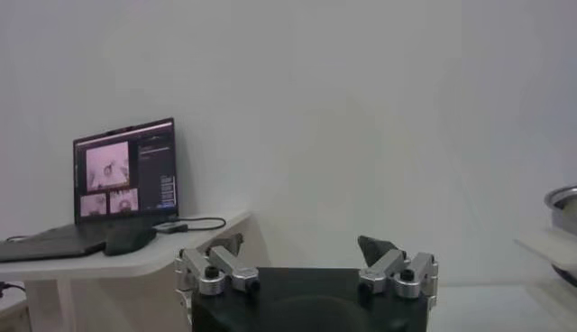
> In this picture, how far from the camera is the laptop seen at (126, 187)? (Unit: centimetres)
roughly 75.9 cm
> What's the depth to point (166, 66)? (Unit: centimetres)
roughly 76.8 cm
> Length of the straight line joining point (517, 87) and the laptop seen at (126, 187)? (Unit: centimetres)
roughly 89.8 cm
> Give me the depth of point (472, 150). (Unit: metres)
roughly 0.582 m
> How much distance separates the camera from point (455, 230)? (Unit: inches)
roughly 23.3 in
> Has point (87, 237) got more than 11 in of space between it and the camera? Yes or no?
yes
